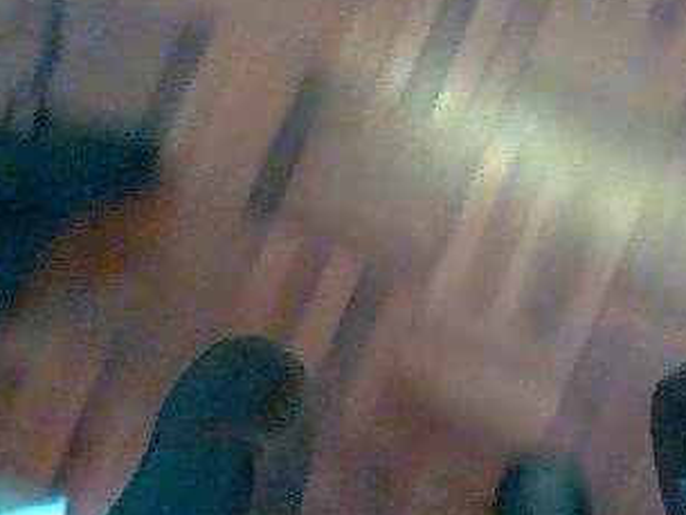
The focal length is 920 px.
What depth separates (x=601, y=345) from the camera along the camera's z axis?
25.44 inches

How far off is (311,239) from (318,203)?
0.028 meters

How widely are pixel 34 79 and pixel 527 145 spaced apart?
0.381 meters

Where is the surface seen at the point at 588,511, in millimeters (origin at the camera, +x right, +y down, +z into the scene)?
(175, 182, 628)

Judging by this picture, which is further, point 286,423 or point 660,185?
point 660,185

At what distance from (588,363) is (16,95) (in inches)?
18.85

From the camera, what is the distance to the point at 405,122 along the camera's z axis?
69.1 cm

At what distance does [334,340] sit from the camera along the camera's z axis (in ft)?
2.219

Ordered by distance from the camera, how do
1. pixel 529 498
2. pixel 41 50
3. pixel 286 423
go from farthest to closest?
pixel 41 50, pixel 529 498, pixel 286 423

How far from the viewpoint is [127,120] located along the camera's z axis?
721 mm

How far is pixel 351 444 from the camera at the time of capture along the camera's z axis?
66.1 cm

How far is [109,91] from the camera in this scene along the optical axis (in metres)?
0.732

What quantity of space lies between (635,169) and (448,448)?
0.813ft

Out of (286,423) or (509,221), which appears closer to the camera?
(286,423)

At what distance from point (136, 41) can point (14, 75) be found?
0.096 meters

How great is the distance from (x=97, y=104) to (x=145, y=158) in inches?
2.38

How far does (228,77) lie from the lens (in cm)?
72.8

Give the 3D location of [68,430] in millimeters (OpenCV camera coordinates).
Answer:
(-200, 128, 676)

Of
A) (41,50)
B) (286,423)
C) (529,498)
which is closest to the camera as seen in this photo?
(286,423)

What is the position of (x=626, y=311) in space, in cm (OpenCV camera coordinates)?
(20.7, 3.9, 65.0)

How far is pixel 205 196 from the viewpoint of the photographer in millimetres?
705

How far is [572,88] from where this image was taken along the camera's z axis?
26.92 inches

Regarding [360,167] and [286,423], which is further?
[360,167]
